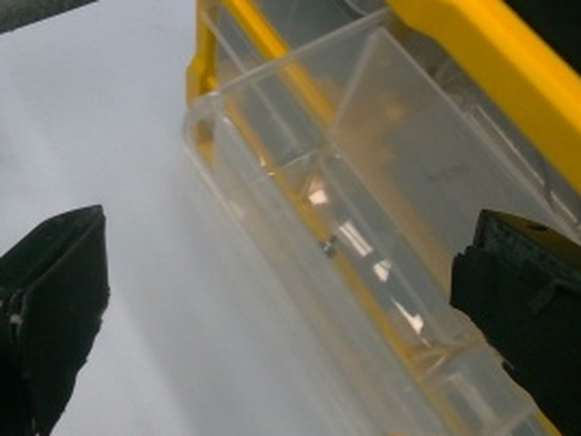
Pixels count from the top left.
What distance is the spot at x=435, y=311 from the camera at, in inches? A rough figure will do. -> 10 in.
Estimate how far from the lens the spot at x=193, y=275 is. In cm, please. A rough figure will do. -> 41 cm.
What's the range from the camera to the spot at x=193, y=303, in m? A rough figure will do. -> 0.40 m.
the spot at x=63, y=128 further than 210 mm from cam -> Yes.
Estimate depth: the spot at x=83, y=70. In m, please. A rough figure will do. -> 0.47 m.
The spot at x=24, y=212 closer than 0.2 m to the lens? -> No.
